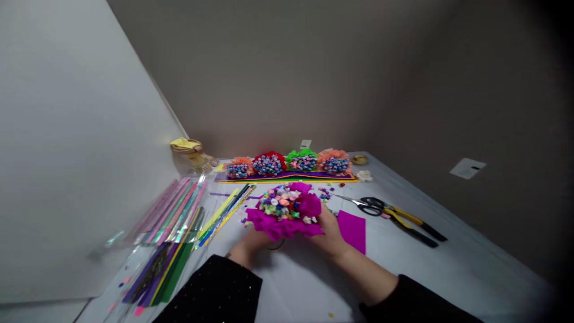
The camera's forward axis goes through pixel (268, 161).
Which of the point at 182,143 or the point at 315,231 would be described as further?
the point at 182,143

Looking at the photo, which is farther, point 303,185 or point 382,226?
point 382,226

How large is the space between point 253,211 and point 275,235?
65 millimetres

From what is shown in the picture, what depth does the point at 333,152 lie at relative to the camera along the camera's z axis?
49.8cm

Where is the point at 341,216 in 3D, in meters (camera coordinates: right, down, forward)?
(0.193, 0.193, 0.375)

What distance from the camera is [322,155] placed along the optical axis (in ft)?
1.695

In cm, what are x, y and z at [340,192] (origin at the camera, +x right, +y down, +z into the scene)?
(22.9, 13.1, 44.9)

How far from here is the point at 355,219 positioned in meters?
0.368

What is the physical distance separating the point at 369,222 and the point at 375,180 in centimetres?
20.8

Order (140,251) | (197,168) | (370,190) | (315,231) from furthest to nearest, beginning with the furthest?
(197,168) > (370,190) > (140,251) > (315,231)

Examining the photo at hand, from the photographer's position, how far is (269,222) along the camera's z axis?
20.9 centimetres

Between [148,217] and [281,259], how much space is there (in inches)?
14.62

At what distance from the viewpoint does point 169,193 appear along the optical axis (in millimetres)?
468

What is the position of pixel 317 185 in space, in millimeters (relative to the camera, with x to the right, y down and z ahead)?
(167, 106, 482)

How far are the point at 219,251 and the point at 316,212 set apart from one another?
28.2cm

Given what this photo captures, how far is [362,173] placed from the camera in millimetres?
495

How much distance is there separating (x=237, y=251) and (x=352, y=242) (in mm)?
260

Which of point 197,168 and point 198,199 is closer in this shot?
point 198,199

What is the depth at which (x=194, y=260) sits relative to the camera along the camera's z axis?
12.39 inches

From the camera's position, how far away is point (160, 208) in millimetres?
421

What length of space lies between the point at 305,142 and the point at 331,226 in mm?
451

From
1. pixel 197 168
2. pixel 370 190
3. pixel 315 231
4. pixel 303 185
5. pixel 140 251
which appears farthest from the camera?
pixel 197 168

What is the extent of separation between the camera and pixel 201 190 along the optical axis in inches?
18.59
